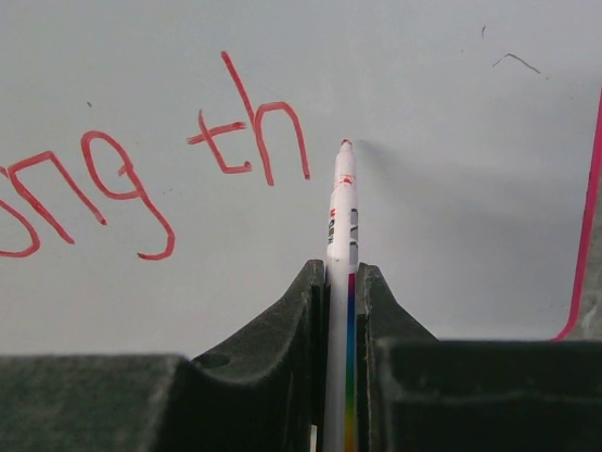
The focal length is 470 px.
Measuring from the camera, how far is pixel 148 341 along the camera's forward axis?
264mm

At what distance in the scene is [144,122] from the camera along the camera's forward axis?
190 millimetres

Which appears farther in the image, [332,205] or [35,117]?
[35,117]

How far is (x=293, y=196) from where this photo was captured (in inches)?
8.49

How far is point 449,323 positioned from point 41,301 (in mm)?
219

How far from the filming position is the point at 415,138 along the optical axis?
202 mm

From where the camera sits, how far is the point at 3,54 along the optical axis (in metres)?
0.17

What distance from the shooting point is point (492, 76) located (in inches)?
7.38

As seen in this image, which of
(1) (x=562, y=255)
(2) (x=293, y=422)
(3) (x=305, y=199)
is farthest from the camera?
(1) (x=562, y=255)

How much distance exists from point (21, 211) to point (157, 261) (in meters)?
0.06

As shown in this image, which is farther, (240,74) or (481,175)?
(481,175)

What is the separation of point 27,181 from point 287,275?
119mm

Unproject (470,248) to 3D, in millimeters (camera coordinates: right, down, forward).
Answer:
(92, 12, 246)

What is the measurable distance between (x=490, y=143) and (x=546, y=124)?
28 millimetres

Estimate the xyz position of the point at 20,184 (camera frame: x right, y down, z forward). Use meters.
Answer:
(-0.111, -0.017, 0.204)

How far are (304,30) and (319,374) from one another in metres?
0.12

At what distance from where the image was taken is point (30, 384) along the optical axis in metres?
0.04

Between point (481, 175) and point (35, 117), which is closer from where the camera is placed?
point (35, 117)

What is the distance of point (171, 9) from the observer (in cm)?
16.6

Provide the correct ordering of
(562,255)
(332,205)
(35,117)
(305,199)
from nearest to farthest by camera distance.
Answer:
(332,205), (35,117), (305,199), (562,255)

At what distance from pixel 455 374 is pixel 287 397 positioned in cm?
5.1

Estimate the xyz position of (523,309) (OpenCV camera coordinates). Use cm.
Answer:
(14.2, 5.3, 28.5)

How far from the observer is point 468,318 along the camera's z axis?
284 mm
